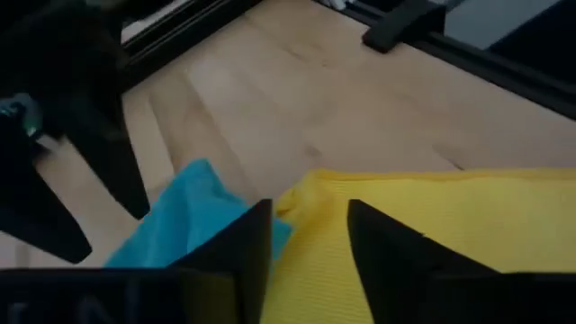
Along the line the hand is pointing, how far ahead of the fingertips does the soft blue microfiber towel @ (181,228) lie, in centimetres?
4.7cm forward.
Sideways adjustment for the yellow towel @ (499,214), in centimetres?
Close to 8.2cm right.
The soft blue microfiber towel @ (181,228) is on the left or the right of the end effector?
The soft blue microfiber towel @ (181,228)? left.
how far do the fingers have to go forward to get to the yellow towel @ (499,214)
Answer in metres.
About 0.016m, forward only.
